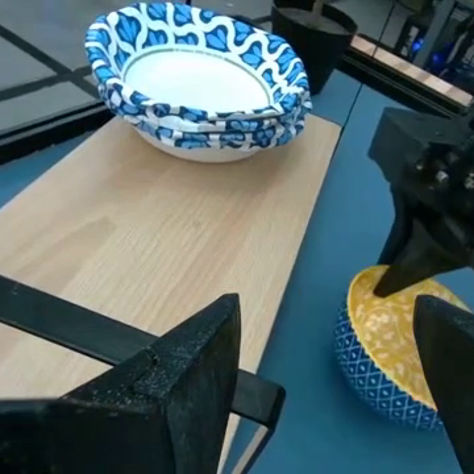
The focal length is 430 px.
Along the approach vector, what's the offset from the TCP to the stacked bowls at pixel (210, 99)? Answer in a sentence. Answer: The axial distance from the jaws to the stacked bowls at pixel (210, 99) is 0.338 m.
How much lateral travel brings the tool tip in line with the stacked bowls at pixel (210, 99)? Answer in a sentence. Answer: The off-center distance of the stacked bowls at pixel (210, 99) from the gripper centerline is 0.088 m to the left.
